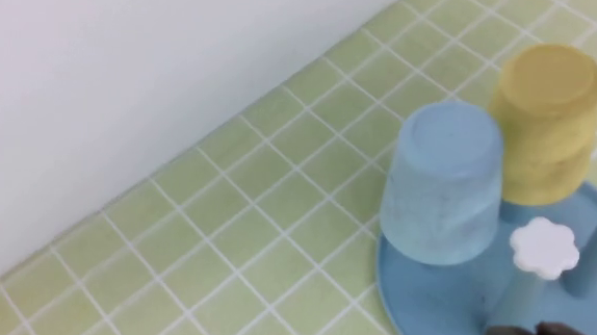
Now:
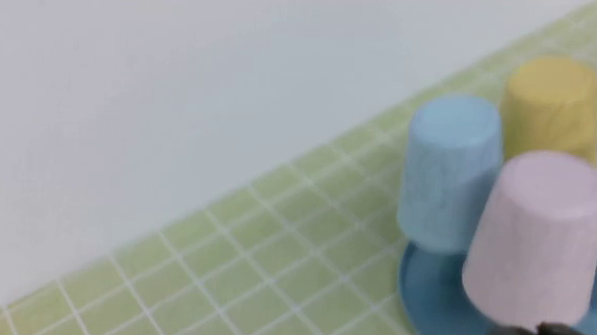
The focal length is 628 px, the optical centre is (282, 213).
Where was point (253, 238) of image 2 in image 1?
[214, 218]
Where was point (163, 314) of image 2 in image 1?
[128, 323]
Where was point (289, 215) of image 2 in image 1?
[251, 186]
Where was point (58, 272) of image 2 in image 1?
[1, 278]
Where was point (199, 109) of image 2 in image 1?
[140, 87]
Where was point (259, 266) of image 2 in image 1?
[225, 255]
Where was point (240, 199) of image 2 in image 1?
[194, 166]
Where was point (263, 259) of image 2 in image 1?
[228, 245]
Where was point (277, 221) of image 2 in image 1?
[238, 194]
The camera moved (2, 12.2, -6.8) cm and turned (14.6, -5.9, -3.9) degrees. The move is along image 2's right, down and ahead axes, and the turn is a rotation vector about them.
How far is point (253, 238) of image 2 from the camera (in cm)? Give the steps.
Same point in image 1: (214, 218)
Lens distortion: small
Without the rotation = (214, 218) rotated by (-14.6, 5.9, 3.9) degrees = (272, 379)
Parallax in y = 379 − 238 = 141 px
Pixels from centre = 379 − 213 = 166 px
Depth = (focal length × move down − pixels from centre × move ahead) ÷ parallax = (628 × 12.2 − 166 × (-6.8)) ÷ 141 = (7661.6 − (-1128.8)) ÷ 141 = 8790.4 ÷ 141 = 62.3 cm
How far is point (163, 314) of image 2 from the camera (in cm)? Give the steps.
Same point in image 1: (128, 323)
Lens distortion: small
Without the rotation = (128, 323) rotated by (-14.6, 5.9, 3.9) degrees = (173, 486)
Parallax in y = 486 − 314 = 172 px
Pixels from centre = 486 − 213 = 273 px
Depth = (focal length × move down − pixels from centre × move ahead) ÷ parallax = (628 × 12.2 − 273 × (-6.8)) ÷ 172 = (7661.6 − (-1856.4)) ÷ 172 = 9518 ÷ 172 = 55.3 cm
